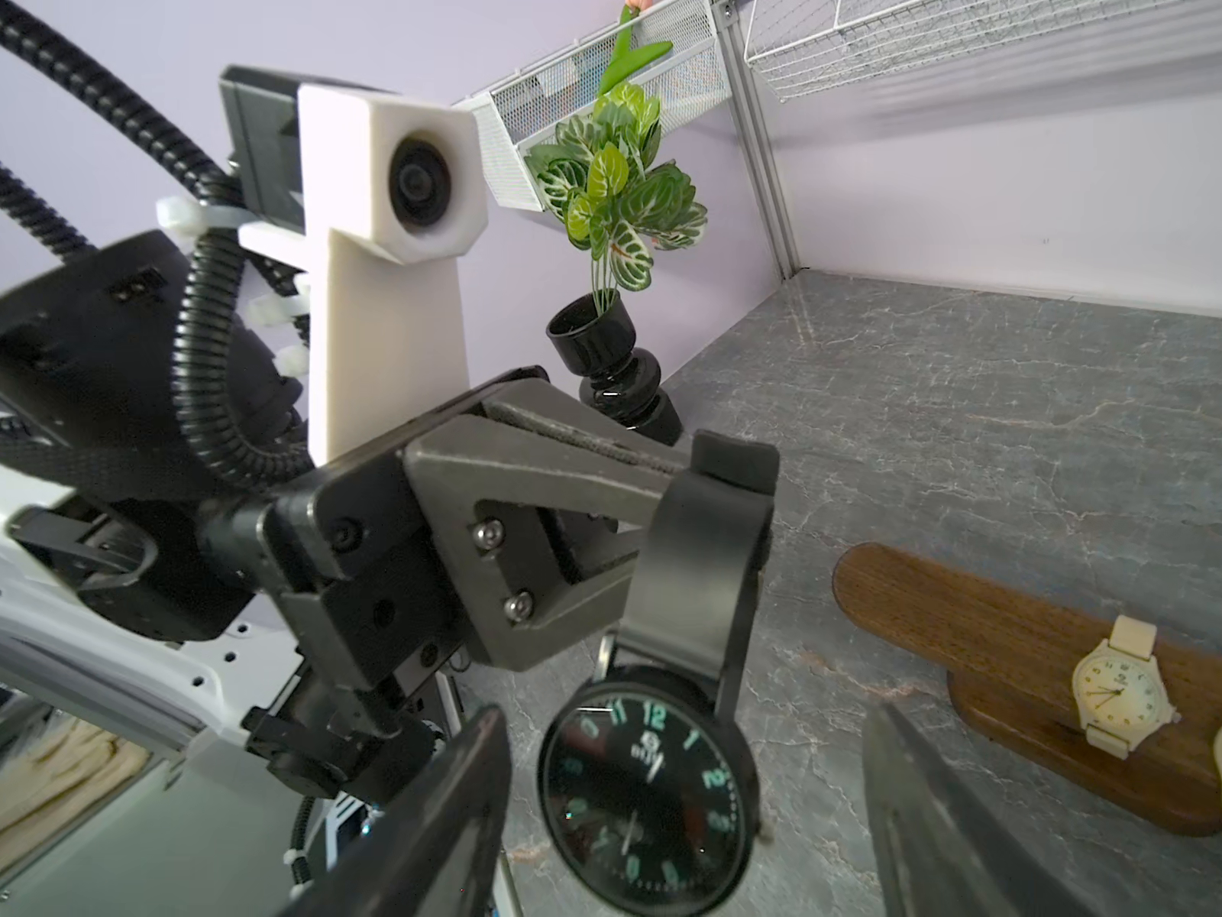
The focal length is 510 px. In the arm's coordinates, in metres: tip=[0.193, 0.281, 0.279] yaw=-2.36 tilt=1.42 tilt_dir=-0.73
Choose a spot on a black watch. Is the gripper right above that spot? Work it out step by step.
Black watch: at (650, 781)
Going straight down, the gripper lands at: (685, 739)
Error right in the image ~ -0.005 m
Error up in the image ~ -0.008 m
Image right, in the arm's axes = (cos(yaw), sin(yaw)) = (cos(-2.36), sin(-2.36)) = (-0.710, -0.704)
Image up, in the arm's axes = (-sin(yaw), cos(yaw)) = (0.704, -0.710)
Move = error right * image right + error up * image up = -0.005 * (-0.710, -0.704) + (-0.008) * (0.704, -0.710) = (-0.002, 0.009) m
Target = tip + move = (0.193, 0.281) + (-0.002, 0.009) = (0.191, 0.290) m
Length of the move = sqrt((-0.002)**2 + 0.009**2) = 0.009 m
Lined up (within 0.02 m)? 0.009 < 0.02, so yes
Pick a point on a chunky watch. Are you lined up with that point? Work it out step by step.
Chunky watch: at (1123, 704)
Going straight down, the gripper lands at: (685, 739)
Error right in the image ~ 0.127 m
Error up in the image ~ 0.070 m
Image right, in the arm's axes = (cos(yaw), sin(yaw)) = (cos(-2.36), sin(-2.36)) = (-0.710, -0.704)
Image up, in the arm's axes = (-sin(yaw), cos(yaw)) = (0.704, -0.710)
Move = error right * image right + error up * image up = 0.127 * (-0.710, -0.704) + 0.070 * (0.704, -0.710) = (-0.041, -0.139) m
Target = tip + move = (0.193, 0.281) + (-0.041, -0.139) = (0.152, 0.142) m
Length of the move = sqrt((-0.041)**2 + (-0.139)**2) = 0.145 m
Lined up (within 0.02 m)? 0.145 >= 0.02, so no
